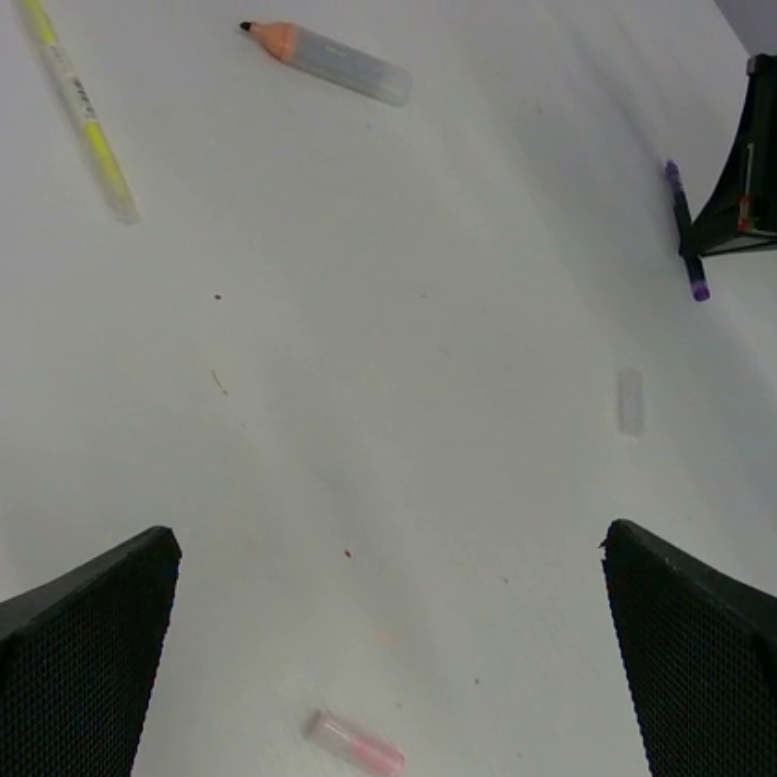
Q1. In a photo editor, should I drag the dark purple pen @ (x=694, y=268) right or left to bring it horizontally closer to the yellow pen @ (x=54, y=54)?
1) right
2) left
A1. 2)

Q2. Where, left or right, would the yellow pen @ (x=54, y=54) be in a top-bottom flipped copy of the picture?
1) left
2) right
A2. 1)

Q3. A caption banner slides in from one edge of the photo. From which edge, bottom or top, must it come to cover the dark purple pen @ (x=694, y=268) before the yellow pen @ (x=54, y=54)?
1) top
2) bottom
A3. 2)

Q4. Would packing the dark purple pen @ (x=694, y=268) away shrink the tally of items right of the gripper in the camera's view?
1) yes
2) no
A4. 1)

